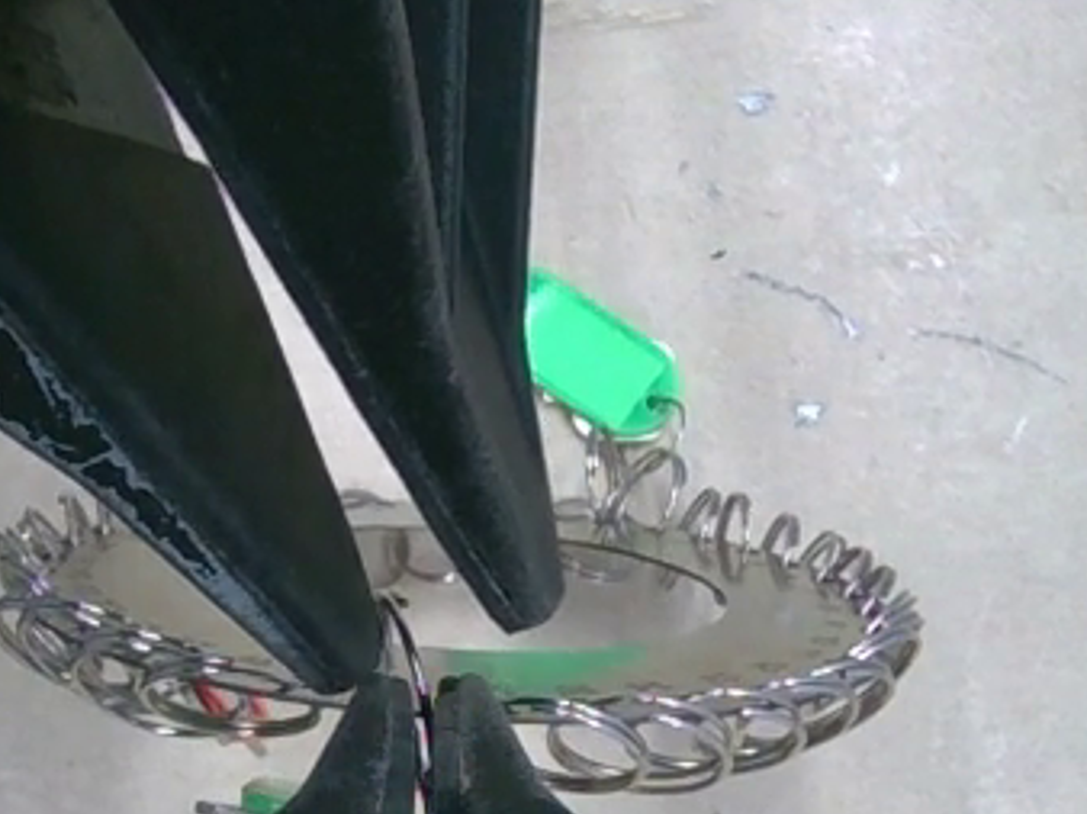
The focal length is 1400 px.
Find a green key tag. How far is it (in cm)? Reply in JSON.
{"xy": [599, 361], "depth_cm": 28.5}
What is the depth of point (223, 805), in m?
0.29
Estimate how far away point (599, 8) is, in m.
0.31
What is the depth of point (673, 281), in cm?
30.3
